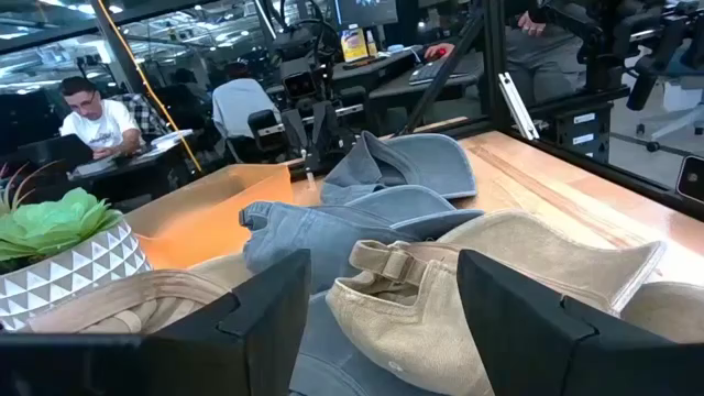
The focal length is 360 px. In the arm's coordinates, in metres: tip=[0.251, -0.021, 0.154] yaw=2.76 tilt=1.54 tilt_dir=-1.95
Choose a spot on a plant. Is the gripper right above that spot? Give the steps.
Plant: at (45, 227)
Where the gripper would land: below the image
Error right in the image ~ -0.309 m
Error up in the image ~ 0.198 m
Image right, in the arm's axes = (cos(yaw), sin(yaw)) = (cos(2.76), sin(2.76)) = (-0.928, 0.372)
Image up, in the arm's axes = (-sin(yaw), cos(yaw)) = (-0.372, -0.928)
Move = error right * image right + error up * image up = -0.309 * (-0.928, 0.372) + 0.198 * (-0.372, -0.928) = (0.213, -0.299) m
Target = tip + move = (0.251, -0.021) + (0.213, -0.299) = (0.464, -0.320) m
Distance to move = sqrt(0.213**2 + (-0.299)**2) = 0.367 m
Lined up (within 0.02 m)? 0.367 >= 0.02, so no
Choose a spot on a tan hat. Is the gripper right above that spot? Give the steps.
Tan hat: at (663, 309)
Where the gripper would land: below the image
Error right in the image ~ 0.196 m
Error up in the image ~ 0.129 m
Image right, in the arm's axes = (cos(yaw), sin(yaw)) = (cos(2.76), sin(2.76)) = (-0.928, 0.372)
Image up, in the arm's axes = (-sin(yaw), cos(yaw)) = (-0.372, -0.928)
Move = error right * image right + error up * image up = 0.196 * (-0.928, 0.372) + 0.129 * (-0.372, -0.928) = (-0.230, -0.047) m
Target = tip + move = (0.251, -0.021) + (-0.230, -0.047) = (0.021, -0.068) m
Distance to move = sqrt((-0.230)**2 + (-0.047)**2) = 0.235 m
Lined up (within 0.02 m)? 0.235 >= 0.02, so no
